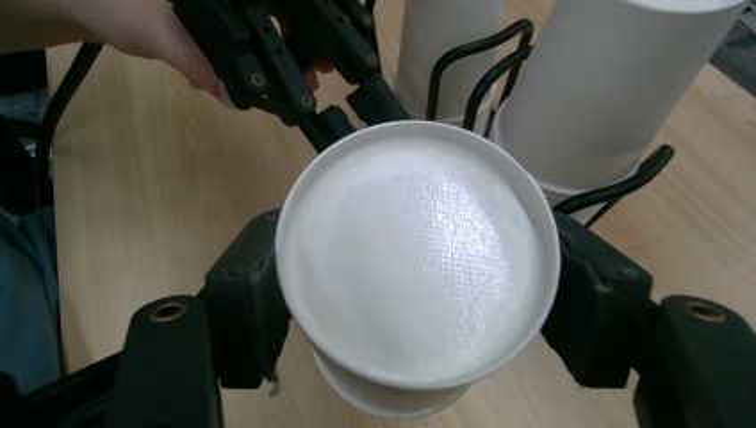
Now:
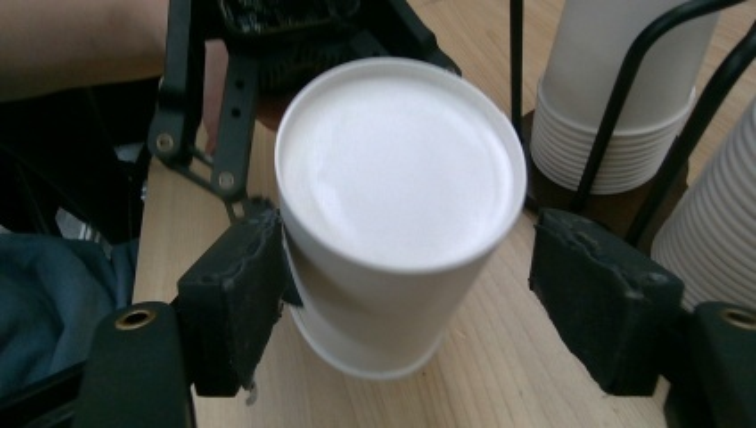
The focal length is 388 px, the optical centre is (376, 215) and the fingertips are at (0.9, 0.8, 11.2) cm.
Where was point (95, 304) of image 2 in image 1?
[22, 270]
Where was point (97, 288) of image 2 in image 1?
[18, 255]
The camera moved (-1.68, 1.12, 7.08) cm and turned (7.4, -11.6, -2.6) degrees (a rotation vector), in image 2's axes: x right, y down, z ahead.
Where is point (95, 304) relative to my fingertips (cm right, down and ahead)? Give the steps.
In image 1: (22, 270)
Lens distortion: small
With the camera's turn undone = (22, 270) rotated by (-7.4, 11.6, 2.6) degrees = (136, 298)
Disparity in x = 136 − 95 = 41 px
Pixels from centre = 136 − 376 = -240 px
Depth = (focal length × move right − pixels from centre × move ahead) / disparity = (388 × (-1.68) − (-240) × 7.08) / 41 = (-651.84 − (-1699.2)) / 41 = 1047.36 / 41 = 25.5 cm
Right of the camera ≈ -18.6 cm
Down from the camera ≈ 5.9 cm
Offset = (right, down, depth) − fingertips = (-18.6, 5.9, 25.5) − (0.9, 0.8, 11.2) = (-19.5, 5.1, 14.3) cm
Between the fingers? no
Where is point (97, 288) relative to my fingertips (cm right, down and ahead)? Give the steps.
In image 1: (18, 255)
Lens distortion: small
With the camera's turn undone = (18, 255) rotated by (-7.4, 11.6, 2.6) degrees = (135, 284)
Disparity in x = 135 − 97 = 38 px
Pixels from centre = 135 − 376 = -241 px
Depth = (focal length × move right − pixels from centre × move ahead) / disparity = (388 × (-1.68) − (-241) × 7.08) / 38 = (-651.84 − (-1706.28)) / 38 = 1054.44 / 38 = 27.7 cm
Right of the camera ≈ -20.2 cm
Down from the camera ≈ 5.3 cm
Offset = (right, down, depth) − fingertips = (-20.2, 5.3, 27.7) − (0.9, 0.8, 11.2) = (-21.1, 4.5, 16.5) cm
Between the fingers? no
